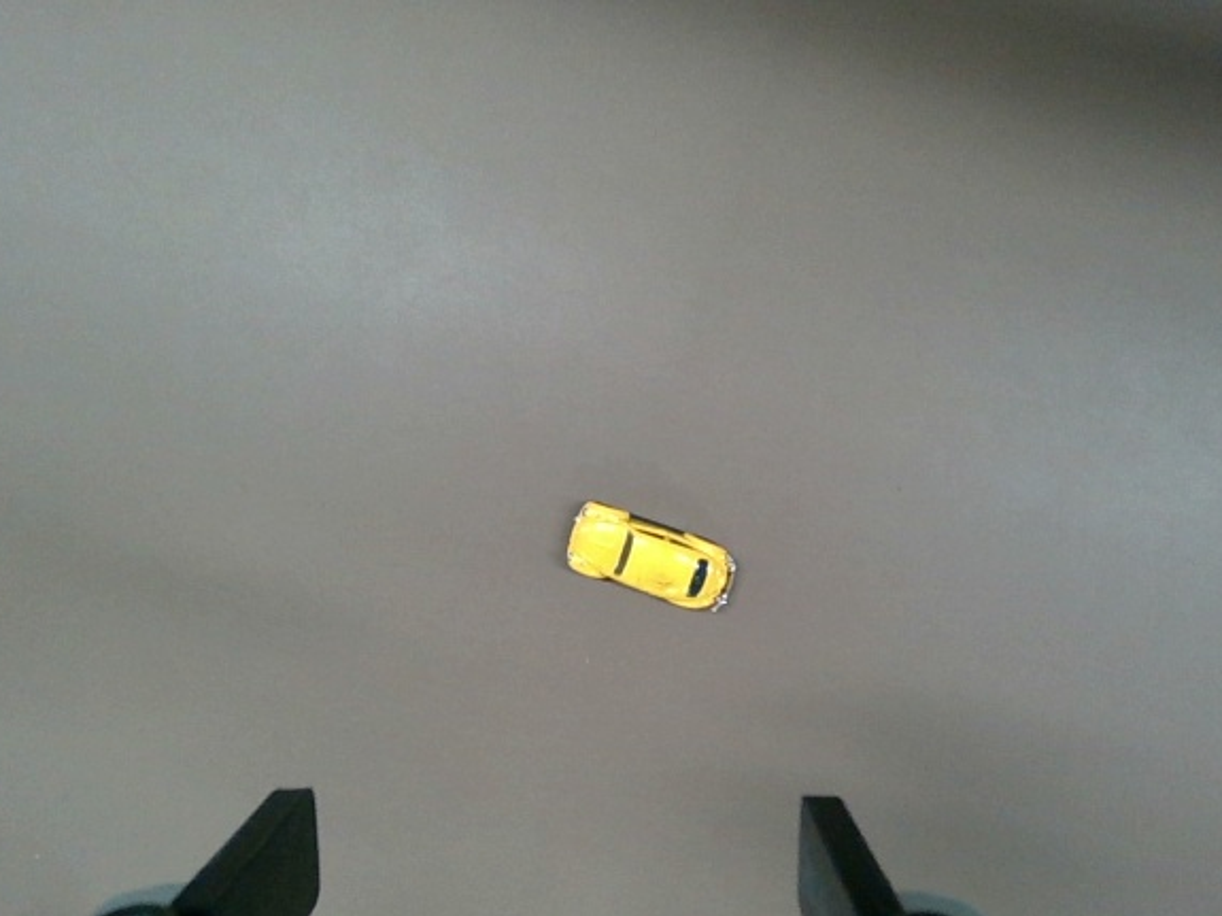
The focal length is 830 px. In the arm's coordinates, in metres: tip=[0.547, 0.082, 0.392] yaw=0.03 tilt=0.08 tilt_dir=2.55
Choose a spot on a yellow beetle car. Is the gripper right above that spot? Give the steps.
Yellow beetle car: at (683, 568)
Spot straight below the gripper: (634, 569)
Gap right in the image ≈ 0.031 m
Gap up in the image ≈ 0.000 m
Image right, in the arm's axes = (cos(yaw), sin(yaw)) = (cos(0.03), sin(0.03)) = (1.000, 0.030)
Image up, in the arm's axes = (-sin(yaw), cos(yaw)) = (-0.030, 1.000)
Move = gap right × image right + gap up × image up = 0.031 × (1.000, 0.030) + 0.000 × (-0.030, 1.000) = (0.031, 0.001) m
Goal = tip + move = (0.547, 0.082) + (0.031, 0.001) = (0.578, 0.083) m
Length of the move = √(0.031² + 0.001²) = 0.031 m
Lined up (within 0.02 m)? 0.031 ≥ 0.02, so no
